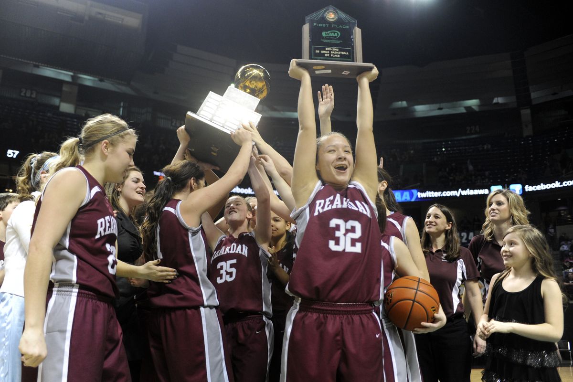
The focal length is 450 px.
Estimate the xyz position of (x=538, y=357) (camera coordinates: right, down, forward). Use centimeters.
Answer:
(168, 111, 302)

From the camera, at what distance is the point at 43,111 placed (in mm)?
15742

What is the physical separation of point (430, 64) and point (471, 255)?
18.6 meters

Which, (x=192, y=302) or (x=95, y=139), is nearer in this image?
(x=95, y=139)

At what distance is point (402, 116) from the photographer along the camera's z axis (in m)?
21.6

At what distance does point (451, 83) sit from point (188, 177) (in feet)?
66.7

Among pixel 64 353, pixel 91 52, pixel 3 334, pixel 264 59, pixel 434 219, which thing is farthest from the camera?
pixel 264 59

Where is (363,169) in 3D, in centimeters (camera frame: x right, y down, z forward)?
(44, -12, 258)

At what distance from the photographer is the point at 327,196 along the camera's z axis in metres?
2.46

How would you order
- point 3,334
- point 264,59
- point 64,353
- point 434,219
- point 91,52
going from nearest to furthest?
point 64,353
point 3,334
point 434,219
point 91,52
point 264,59

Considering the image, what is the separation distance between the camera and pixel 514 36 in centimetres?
1877

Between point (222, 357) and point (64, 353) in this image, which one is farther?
point (222, 357)

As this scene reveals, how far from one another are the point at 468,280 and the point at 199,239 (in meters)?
2.65

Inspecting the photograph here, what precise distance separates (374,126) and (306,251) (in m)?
20.8

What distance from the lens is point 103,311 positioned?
2072 millimetres

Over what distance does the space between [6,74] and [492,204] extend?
59.1 feet

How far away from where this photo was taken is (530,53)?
63.8ft

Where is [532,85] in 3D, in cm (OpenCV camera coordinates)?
(1072, -459, 1981)

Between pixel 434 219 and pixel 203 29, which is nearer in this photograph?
pixel 434 219

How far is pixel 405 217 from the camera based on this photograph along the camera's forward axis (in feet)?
10.4

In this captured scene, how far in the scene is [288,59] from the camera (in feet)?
66.5

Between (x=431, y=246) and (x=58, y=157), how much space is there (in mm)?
3261

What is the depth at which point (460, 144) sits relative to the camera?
20594 millimetres
